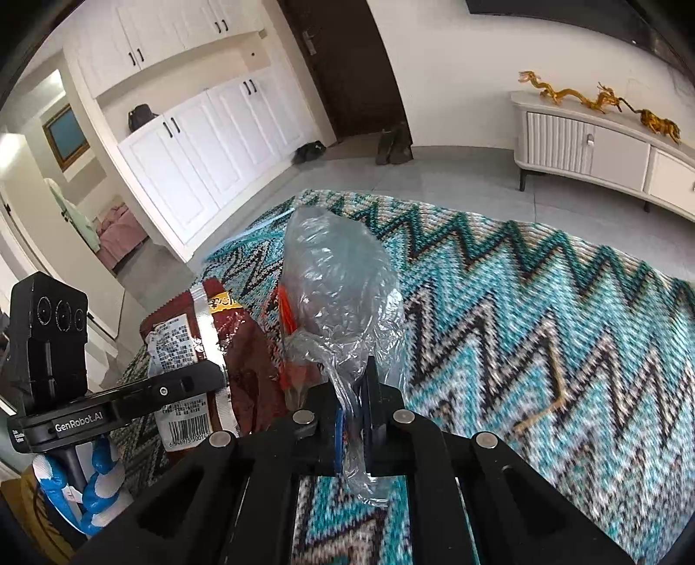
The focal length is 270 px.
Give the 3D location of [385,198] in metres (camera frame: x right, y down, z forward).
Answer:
(0.033, -0.097, 0.255)

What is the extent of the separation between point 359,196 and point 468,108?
1.232 meters

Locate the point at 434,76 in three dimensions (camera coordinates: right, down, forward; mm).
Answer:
(404, -1084, 947)

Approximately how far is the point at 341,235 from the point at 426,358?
3.23 inches

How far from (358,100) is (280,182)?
38.05 inches

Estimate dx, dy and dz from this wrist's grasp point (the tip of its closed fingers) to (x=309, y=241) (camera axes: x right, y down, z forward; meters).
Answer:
(-0.023, -0.064, 0.005)

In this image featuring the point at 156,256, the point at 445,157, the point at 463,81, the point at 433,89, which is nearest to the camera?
the point at 463,81

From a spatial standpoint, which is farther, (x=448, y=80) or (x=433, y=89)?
(x=433, y=89)

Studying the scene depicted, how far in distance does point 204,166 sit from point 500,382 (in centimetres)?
194.9

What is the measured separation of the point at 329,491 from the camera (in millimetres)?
110

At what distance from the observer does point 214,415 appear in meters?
0.131

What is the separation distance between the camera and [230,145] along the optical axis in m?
1.560

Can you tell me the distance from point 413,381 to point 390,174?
141.6 centimetres

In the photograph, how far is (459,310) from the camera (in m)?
0.155

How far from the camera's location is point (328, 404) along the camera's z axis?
0.084 metres

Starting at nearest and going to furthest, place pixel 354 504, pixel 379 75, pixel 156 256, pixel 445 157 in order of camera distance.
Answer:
pixel 354 504 < pixel 445 157 < pixel 379 75 < pixel 156 256

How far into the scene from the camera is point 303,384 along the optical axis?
3.99 inches

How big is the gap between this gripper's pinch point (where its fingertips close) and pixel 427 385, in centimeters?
4.1

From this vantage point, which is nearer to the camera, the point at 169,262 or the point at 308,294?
the point at 308,294

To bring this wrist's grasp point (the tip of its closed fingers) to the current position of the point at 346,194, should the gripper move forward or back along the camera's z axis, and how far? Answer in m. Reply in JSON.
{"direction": "forward", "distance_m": 0.153}

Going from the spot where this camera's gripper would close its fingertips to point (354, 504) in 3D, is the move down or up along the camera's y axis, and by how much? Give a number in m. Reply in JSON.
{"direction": "down", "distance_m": 0.066}

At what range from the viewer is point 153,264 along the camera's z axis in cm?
186.2

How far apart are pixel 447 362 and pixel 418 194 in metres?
1.136

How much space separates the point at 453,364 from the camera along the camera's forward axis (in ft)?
0.446

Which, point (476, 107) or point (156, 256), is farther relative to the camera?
point (156, 256)

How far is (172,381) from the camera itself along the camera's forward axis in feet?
0.397

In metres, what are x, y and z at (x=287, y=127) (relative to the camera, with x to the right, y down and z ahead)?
(-0.552, -1.419, 1.896)
